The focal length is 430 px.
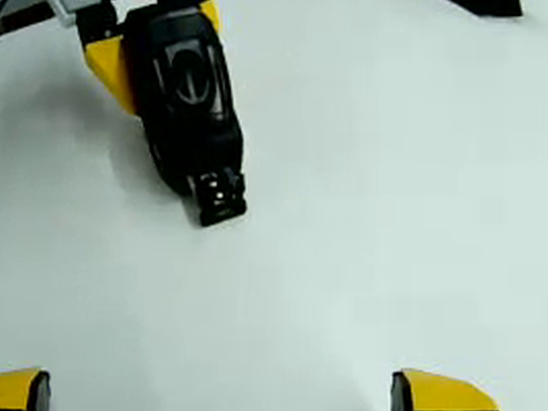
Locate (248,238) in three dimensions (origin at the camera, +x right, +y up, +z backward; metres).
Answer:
(-0.012, -0.015, -0.201)

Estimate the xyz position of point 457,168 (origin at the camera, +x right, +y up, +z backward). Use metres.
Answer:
(0.105, 0.019, -0.232)

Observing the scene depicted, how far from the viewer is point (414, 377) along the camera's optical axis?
10.2 centimetres

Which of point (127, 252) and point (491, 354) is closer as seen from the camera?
point (491, 354)

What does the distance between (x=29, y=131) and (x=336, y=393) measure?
258 mm

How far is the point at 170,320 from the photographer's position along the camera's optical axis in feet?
0.558

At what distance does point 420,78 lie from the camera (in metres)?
0.301

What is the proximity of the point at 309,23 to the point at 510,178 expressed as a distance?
23.7 cm

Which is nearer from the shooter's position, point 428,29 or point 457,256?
point 457,256

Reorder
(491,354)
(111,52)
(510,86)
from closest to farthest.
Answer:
(491,354) < (111,52) < (510,86)

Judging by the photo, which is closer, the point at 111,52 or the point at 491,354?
the point at 491,354

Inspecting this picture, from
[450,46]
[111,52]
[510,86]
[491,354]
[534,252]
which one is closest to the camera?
[491,354]

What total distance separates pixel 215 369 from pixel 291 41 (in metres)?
0.276

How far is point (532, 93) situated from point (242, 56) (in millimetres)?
237

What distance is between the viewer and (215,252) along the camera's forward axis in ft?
0.641

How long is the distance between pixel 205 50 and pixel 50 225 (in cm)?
12.2

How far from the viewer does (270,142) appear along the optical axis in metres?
0.251

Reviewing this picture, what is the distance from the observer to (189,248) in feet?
0.645

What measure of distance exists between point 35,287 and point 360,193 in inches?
6.55

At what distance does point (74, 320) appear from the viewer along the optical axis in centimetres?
16.8

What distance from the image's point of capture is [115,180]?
229 millimetres

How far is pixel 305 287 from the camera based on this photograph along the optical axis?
0.597 ft

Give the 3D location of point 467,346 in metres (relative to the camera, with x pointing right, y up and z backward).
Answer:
(0.080, -0.059, -0.159)
